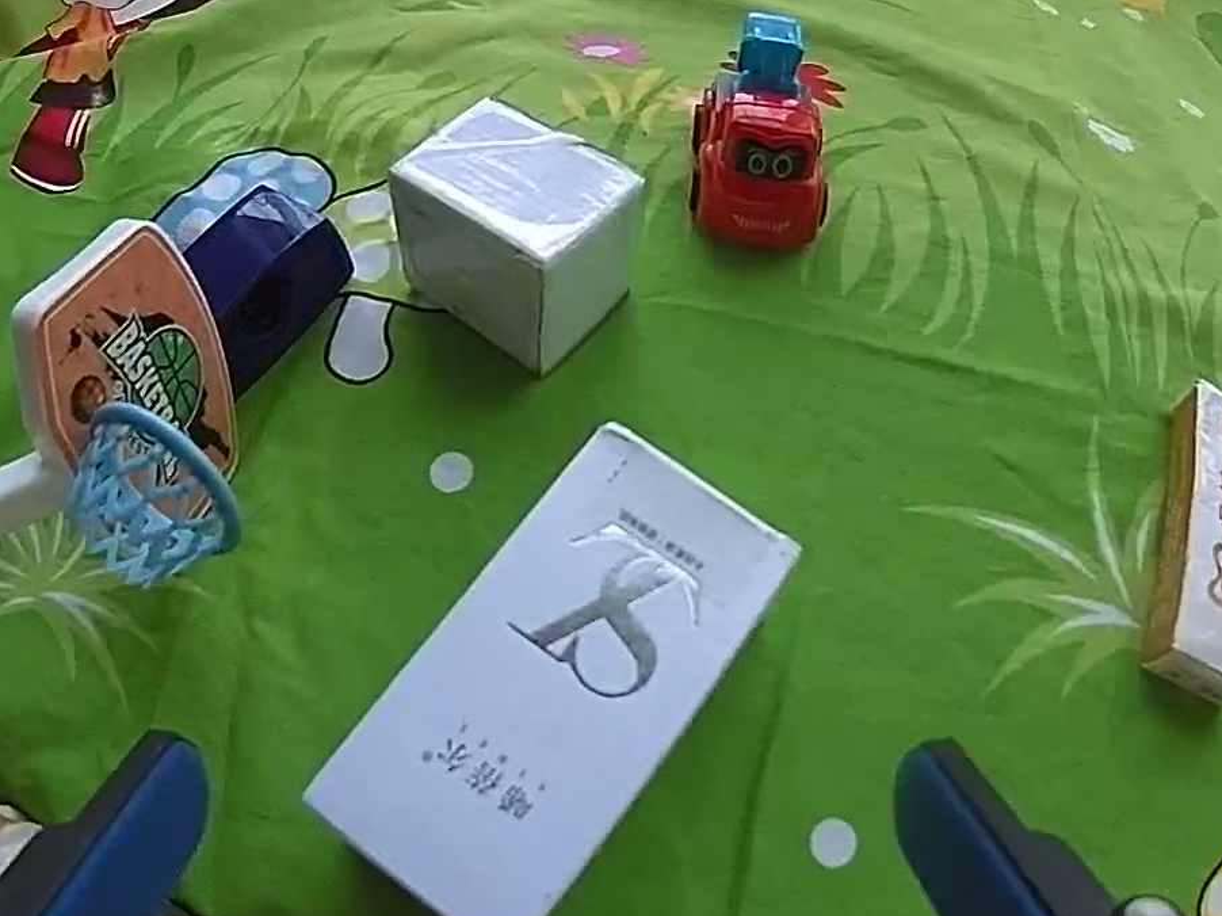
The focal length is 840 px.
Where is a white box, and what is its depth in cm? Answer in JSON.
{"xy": [507, 750], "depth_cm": 12.2}
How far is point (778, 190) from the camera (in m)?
0.189
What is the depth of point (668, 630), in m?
0.129
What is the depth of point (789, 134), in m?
0.181
